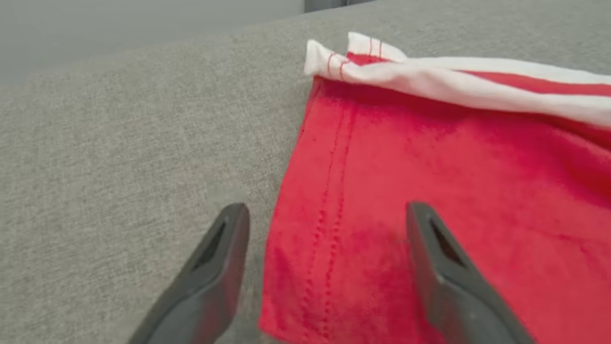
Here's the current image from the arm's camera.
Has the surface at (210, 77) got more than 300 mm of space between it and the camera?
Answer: No
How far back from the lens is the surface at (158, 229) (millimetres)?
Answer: It's roughly 134 mm from the lens.
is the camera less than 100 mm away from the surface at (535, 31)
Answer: No
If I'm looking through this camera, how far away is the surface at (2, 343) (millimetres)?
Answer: Somewhere near 113 mm.
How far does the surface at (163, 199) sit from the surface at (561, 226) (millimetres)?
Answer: Estimated: 132 mm.
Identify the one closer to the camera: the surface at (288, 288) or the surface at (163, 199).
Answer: The surface at (288, 288) is the nearer one.
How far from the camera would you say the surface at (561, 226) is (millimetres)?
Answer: About 121 mm from the camera.
